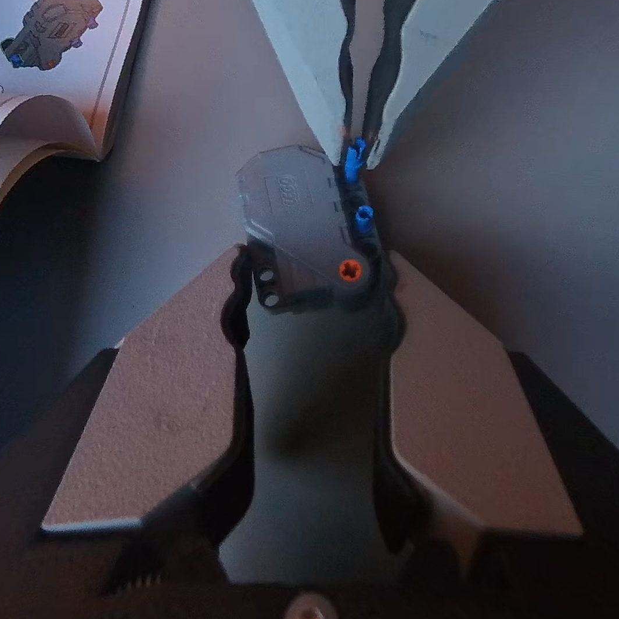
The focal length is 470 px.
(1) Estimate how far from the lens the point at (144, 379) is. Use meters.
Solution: ~0.087 meters.
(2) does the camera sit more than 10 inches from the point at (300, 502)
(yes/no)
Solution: No.
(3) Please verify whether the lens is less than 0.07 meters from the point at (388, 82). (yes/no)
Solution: No.
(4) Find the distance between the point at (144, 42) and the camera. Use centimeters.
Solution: ~18.3 centimeters.
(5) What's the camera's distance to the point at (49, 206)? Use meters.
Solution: ~0.170 meters.
